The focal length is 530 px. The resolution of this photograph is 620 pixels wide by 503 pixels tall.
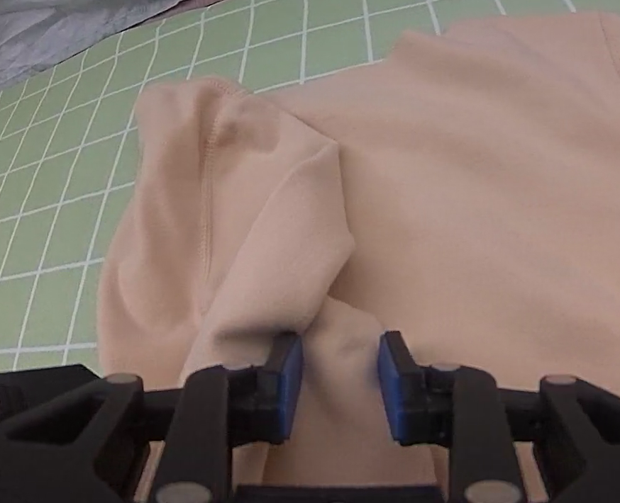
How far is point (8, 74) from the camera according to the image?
0.418 m

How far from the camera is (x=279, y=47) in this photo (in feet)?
0.978

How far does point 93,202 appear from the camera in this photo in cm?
28.0

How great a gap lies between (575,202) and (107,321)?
184 mm

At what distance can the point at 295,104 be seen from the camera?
259 mm

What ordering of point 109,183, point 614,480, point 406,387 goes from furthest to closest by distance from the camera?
point 109,183, point 406,387, point 614,480

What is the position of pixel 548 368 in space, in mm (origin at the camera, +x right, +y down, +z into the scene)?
(73, 37, 150)

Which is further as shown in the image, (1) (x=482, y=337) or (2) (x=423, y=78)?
(2) (x=423, y=78)

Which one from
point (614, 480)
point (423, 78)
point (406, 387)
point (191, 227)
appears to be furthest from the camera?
point (423, 78)

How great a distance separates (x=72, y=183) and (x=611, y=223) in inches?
11.28

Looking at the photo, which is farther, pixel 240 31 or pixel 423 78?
pixel 240 31

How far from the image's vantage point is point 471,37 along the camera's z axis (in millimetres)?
233

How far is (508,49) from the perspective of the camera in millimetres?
219

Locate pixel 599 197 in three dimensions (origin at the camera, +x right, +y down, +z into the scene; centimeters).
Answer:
(10.9, -1.9, 17.8)

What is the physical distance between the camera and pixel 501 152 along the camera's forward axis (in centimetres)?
20.0

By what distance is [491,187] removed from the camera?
196 mm

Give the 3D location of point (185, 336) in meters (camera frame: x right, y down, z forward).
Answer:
(-0.045, 0.031, 0.186)

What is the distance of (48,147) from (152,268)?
0.196 meters

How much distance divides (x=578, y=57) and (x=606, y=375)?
144 mm

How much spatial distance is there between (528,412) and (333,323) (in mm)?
80

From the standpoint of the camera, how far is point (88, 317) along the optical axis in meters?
0.235

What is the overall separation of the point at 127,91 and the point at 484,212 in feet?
0.835

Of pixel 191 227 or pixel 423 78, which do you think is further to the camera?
pixel 423 78
